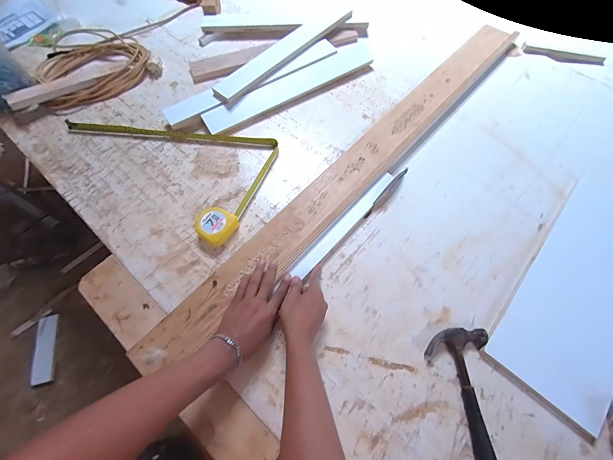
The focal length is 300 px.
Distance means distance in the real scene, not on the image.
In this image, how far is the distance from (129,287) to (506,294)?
2.424 feet

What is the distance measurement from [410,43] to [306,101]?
0.412 m

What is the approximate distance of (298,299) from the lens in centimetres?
52.1

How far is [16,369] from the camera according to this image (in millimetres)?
1259

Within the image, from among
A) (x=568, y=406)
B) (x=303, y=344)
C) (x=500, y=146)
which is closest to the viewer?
(x=303, y=344)

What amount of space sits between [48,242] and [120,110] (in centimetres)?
104.9

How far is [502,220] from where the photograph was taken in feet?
2.172

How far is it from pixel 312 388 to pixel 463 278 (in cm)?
38.0

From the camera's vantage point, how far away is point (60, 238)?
4.784ft

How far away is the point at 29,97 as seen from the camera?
768 mm

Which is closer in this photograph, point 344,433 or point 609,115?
point 344,433

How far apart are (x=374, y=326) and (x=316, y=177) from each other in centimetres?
34.9

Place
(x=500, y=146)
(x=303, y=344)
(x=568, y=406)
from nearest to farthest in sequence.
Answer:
(x=303, y=344)
(x=568, y=406)
(x=500, y=146)

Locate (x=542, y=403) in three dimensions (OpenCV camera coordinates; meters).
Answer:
(0.401, 0.296, 0.516)

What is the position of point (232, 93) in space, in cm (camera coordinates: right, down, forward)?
(-18.8, -34.5, 76.7)

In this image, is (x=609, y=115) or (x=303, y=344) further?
(x=609, y=115)

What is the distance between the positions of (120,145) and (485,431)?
3.124 feet

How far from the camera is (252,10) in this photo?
994 millimetres

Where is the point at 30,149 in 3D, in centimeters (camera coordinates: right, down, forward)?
(-66.9, -19.5, 73.5)

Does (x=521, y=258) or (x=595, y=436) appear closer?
(x=595, y=436)

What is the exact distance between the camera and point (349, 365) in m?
0.539

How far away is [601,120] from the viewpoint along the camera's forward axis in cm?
77.6

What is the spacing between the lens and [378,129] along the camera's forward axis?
74.6 cm
